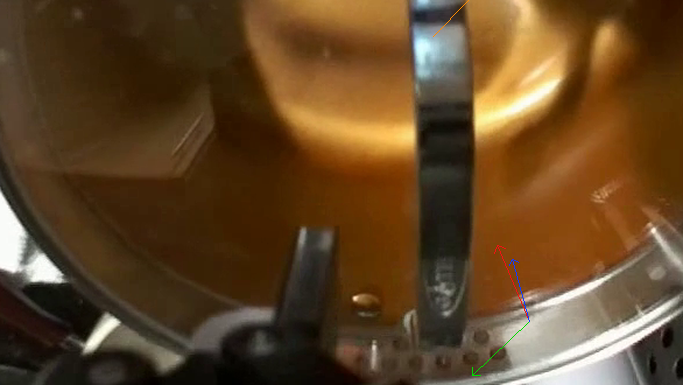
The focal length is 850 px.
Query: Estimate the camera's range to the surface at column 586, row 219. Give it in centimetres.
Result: 30.3
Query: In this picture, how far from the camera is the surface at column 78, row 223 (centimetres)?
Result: 26.6
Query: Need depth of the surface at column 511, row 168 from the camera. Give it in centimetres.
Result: 33.1
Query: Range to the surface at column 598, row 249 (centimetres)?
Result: 29.7
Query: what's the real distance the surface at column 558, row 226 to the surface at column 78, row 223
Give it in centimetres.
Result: 16.4
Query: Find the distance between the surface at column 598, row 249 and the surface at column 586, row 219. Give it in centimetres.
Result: 1.2
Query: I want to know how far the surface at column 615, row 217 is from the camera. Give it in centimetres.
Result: 29.6
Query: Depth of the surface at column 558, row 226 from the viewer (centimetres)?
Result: 30.9
